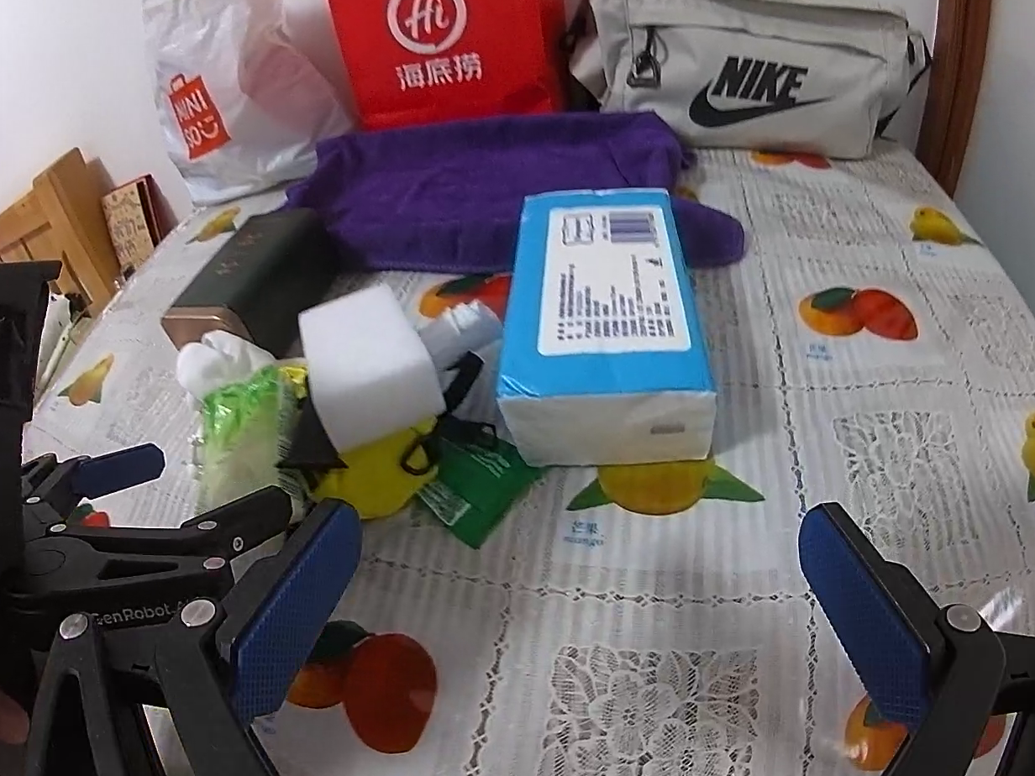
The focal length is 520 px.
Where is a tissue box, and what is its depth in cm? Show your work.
Pixel: (605, 369)
Edges: (505, 331), (698, 324)
Size in pixels = sqrt((698 - 505)^2 + (331 - 324)^2) = 193 px
Real size ≈ 8.4 cm
Distance = focal length * real size / size in pixels = 520 * 8.4 / 193 = 22.6 cm
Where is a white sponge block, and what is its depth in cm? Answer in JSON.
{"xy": [371, 369], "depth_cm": 19.0}
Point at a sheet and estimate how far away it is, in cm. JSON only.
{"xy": [647, 699], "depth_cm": 16.0}
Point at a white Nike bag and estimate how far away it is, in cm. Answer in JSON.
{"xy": [736, 62], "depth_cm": 41.1}
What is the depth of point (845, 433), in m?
0.237
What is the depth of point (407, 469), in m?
0.215
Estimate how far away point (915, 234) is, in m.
0.361
